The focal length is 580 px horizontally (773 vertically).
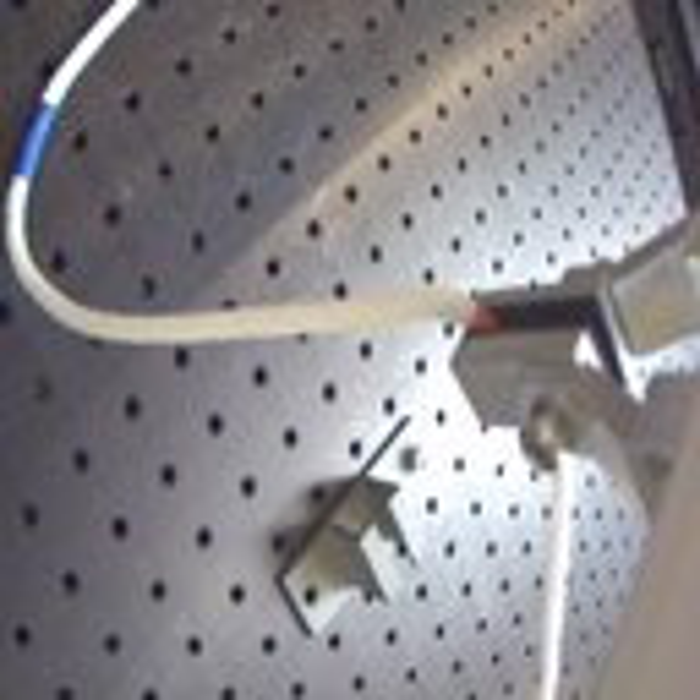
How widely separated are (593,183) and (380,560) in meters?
0.270

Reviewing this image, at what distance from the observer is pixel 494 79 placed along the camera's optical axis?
0.320 m

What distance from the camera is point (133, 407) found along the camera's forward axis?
217 millimetres

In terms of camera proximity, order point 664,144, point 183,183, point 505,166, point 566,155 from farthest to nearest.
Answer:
point 664,144, point 566,155, point 505,166, point 183,183

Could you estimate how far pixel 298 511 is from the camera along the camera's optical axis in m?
0.246

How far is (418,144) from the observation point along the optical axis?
11.21 inches

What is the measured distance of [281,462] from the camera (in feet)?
0.792

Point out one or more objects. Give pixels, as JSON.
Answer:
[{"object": "blue band", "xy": [41, 144]}]

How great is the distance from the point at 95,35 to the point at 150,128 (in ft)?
0.115

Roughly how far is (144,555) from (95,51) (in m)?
0.146

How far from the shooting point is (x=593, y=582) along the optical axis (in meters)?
0.394

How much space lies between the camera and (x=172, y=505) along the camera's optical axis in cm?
21.3

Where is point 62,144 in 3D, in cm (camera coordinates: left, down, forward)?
(10.6, -5.7, 18.6)

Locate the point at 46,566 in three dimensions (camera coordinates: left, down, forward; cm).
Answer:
(11.2, 5.8, 18.4)

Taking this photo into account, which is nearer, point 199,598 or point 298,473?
point 199,598

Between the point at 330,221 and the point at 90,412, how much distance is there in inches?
4.75

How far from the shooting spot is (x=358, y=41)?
26.2cm

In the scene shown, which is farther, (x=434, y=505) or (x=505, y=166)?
(x=505, y=166)
